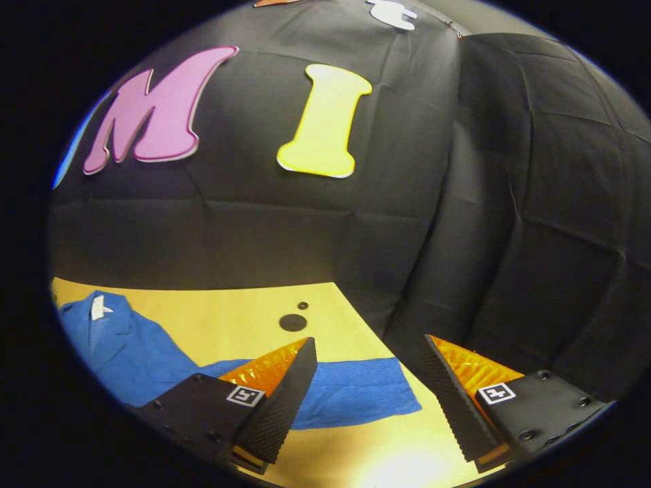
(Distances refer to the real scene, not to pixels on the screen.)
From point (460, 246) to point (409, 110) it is 0.454 m.
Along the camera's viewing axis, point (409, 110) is 0.422 m out.
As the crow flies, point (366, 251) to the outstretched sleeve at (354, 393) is 0.399 m.
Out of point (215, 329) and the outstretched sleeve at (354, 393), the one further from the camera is point (215, 329).
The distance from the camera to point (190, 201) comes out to 0.355 m.
